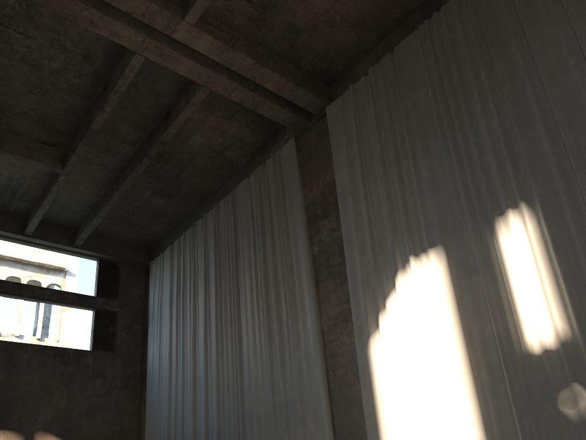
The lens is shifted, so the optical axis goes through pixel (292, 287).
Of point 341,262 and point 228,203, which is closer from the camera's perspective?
point 341,262

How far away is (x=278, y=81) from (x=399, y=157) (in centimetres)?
319

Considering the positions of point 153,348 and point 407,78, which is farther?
point 153,348

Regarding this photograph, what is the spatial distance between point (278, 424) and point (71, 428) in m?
7.36

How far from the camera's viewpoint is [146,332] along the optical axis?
1654 cm

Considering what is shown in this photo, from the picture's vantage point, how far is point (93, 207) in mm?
14853

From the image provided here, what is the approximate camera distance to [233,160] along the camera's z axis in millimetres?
13383

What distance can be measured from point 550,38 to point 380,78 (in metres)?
3.30

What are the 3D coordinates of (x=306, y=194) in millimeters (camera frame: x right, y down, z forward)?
(298, -2072, 11149)

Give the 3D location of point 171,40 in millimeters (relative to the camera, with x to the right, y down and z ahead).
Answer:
(-2293, -4664, 9481)

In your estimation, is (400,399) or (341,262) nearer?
(400,399)

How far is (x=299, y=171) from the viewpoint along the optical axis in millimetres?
11307

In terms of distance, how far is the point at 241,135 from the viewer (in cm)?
1252

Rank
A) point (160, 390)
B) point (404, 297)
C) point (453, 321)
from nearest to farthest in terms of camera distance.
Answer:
point (453, 321)
point (404, 297)
point (160, 390)

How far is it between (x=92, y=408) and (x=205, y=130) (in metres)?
8.64

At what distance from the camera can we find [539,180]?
679 cm

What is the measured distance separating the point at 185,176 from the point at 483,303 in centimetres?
938

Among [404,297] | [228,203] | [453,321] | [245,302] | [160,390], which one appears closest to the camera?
[453,321]

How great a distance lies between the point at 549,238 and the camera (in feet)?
21.4

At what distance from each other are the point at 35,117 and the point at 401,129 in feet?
26.9

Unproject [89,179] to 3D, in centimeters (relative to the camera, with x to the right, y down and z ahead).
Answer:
(-552, -295, 1364)

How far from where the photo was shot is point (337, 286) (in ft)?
32.1

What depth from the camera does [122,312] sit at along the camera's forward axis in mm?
16455
